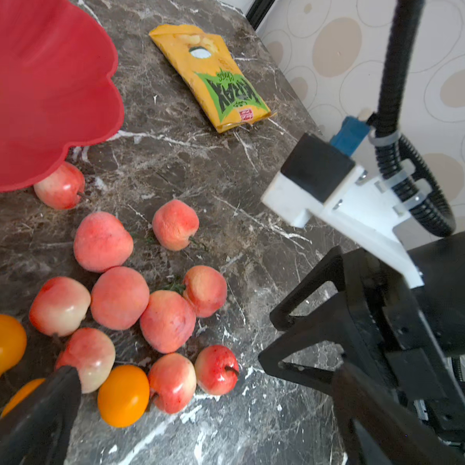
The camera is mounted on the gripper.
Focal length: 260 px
The gap from the gripper tips to the fruit is around 9.9 centimeters.
